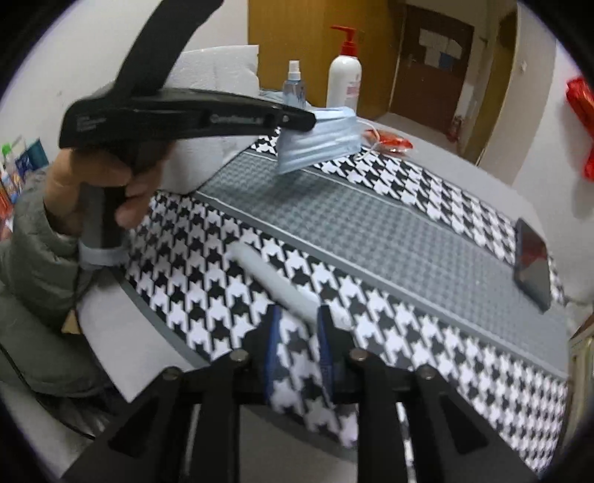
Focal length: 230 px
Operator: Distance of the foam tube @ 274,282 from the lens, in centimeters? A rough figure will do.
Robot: 17 centimeters
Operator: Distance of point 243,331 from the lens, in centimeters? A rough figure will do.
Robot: 15 centimeters
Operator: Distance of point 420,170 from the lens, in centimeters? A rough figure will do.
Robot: 30 centimeters
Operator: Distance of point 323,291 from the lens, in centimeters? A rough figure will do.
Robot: 17 centimeters
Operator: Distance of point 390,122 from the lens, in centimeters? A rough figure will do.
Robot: 262 centimeters
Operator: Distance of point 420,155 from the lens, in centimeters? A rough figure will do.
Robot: 34 centimeters
